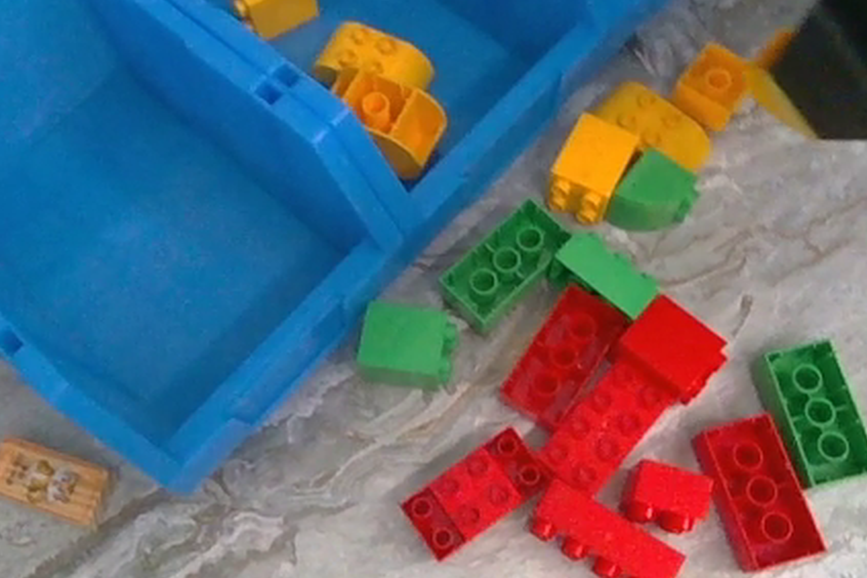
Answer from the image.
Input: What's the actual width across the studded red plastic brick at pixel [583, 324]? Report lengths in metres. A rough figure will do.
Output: 0.03
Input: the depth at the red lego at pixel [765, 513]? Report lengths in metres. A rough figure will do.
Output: 0.35
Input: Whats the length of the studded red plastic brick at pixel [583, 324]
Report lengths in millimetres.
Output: 66
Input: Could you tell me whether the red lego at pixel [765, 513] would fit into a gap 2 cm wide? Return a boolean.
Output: False
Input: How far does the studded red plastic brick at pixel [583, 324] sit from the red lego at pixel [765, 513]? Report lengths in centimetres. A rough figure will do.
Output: 12
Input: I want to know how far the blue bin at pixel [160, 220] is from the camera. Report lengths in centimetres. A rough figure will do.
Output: 44
